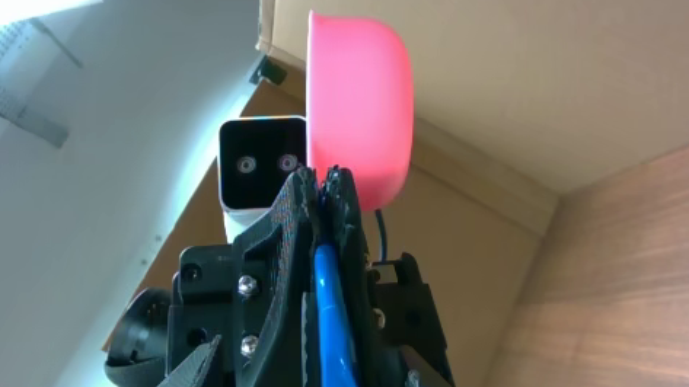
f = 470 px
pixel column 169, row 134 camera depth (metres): 2.47
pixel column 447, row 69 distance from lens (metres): 0.90
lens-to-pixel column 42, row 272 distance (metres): 2.25
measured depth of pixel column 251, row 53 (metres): 2.62
